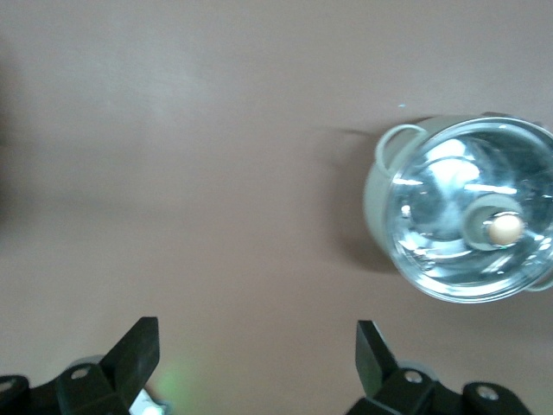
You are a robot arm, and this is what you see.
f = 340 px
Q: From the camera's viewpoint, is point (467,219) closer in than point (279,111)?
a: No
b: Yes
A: b: Yes
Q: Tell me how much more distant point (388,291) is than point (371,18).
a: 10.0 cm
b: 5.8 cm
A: a: 10.0 cm
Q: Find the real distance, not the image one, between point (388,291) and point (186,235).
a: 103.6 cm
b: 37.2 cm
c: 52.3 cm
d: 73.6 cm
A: b: 37.2 cm
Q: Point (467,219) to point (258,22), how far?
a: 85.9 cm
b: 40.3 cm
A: b: 40.3 cm
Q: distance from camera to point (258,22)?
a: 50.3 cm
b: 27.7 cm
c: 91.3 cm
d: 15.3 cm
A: a: 50.3 cm
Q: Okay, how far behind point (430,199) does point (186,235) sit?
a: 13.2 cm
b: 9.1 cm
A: b: 9.1 cm
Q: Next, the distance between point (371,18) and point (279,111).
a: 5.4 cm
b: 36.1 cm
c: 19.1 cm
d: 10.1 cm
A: c: 19.1 cm
